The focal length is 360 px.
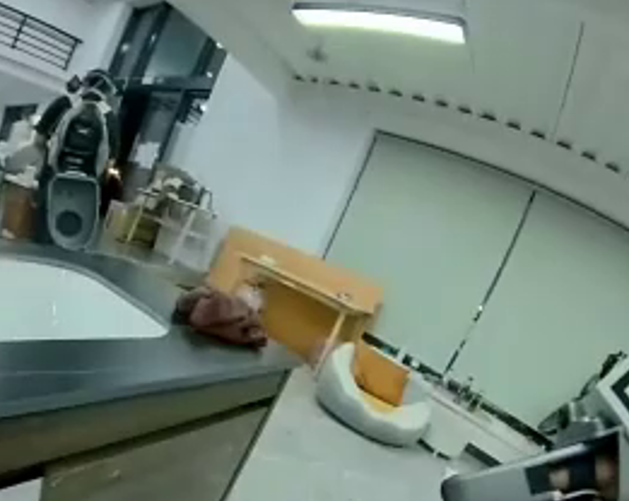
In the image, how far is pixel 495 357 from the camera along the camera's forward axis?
3.41m

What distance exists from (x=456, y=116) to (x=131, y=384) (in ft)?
14.33

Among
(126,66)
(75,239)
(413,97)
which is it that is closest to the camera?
(75,239)

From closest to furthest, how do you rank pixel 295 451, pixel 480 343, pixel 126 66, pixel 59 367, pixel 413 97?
pixel 59 367
pixel 295 451
pixel 480 343
pixel 413 97
pixel 126 66

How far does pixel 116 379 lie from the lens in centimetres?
24.7

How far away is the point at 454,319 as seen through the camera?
3.64 metres

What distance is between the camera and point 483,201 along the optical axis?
3.82m

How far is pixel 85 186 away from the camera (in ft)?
6.83

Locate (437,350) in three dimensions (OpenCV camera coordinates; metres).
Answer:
(1.252, 0.931, 3.613)

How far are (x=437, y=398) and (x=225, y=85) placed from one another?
460.1 cm

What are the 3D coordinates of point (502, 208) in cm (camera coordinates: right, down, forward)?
(184.7, -48.3, 373.6)

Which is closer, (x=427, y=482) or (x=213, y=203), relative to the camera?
(x=427, y=482)

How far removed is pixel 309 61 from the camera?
4094mm

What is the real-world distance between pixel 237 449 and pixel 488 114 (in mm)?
4010

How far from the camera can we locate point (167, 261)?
4.30 meters

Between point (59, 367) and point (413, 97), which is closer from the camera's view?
point (59, 367)

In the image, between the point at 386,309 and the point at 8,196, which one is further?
the point at 386,309

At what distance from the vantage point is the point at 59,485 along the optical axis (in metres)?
0.20

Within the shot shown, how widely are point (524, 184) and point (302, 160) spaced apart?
2.34m

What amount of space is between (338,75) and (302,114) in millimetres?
634

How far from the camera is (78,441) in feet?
0.69

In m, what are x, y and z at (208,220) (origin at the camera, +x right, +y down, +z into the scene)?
(-1.258, -0.404, 4.448)

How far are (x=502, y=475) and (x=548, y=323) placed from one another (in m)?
3.77
